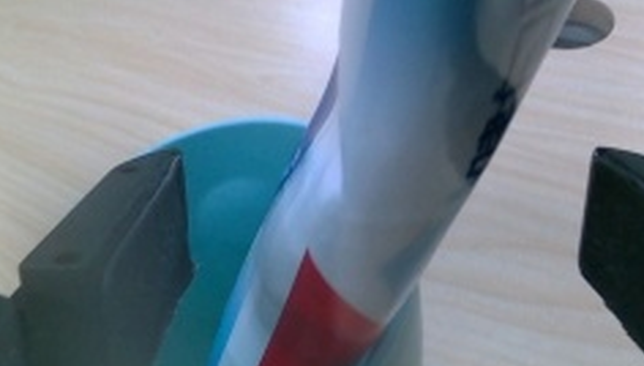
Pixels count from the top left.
What is the distance between the camera and the toothpaste tube near (x=437, y=55) (mm)? Answer in JSON.
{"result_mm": 59}
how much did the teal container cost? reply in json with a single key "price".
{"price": "can't tell from the photo"}
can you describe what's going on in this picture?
a shiny, mostly white tube-like item with a red patch and some blue is leaning between two dark gripper fingers. behind it is a round teal container, and everything sits over a pale wood-grain surface. part of a small roundish metallic-looking thing shows near the top right corner.
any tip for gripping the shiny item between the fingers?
grip gently, don't squeeze hard
